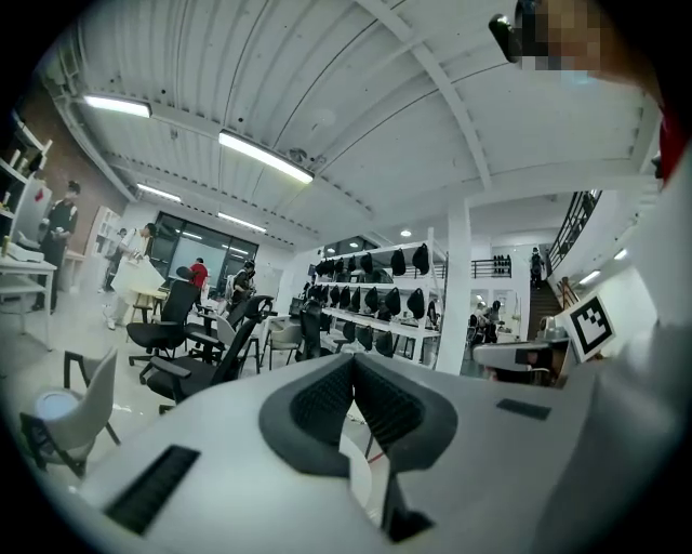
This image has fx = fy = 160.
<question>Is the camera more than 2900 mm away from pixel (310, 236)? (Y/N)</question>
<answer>Y</answer>
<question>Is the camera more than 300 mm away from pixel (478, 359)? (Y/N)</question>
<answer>N</answer>
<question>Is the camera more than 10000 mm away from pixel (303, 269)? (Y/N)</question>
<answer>N</answer>
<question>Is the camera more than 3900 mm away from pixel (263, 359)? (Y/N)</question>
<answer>N</answer>
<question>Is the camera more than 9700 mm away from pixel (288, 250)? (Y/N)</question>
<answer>N</answer>
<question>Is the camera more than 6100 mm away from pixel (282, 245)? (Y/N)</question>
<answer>N</answer>
